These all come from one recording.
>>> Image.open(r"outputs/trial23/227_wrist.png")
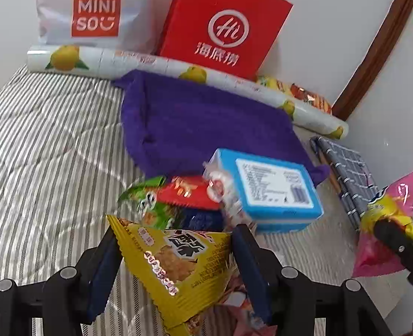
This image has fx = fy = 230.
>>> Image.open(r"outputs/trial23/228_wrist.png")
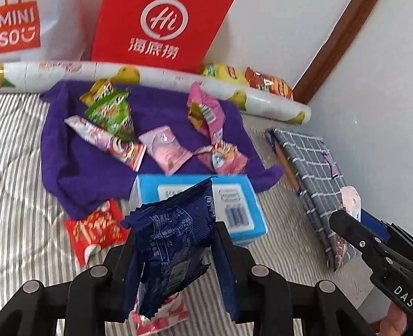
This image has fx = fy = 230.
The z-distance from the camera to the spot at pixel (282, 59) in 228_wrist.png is 26 inches.
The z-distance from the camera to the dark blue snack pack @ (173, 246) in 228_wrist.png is 4 inches.
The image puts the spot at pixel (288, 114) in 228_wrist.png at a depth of 24 inches.
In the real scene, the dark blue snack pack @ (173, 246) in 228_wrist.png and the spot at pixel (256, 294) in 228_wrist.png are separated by 2 inches, point to point.
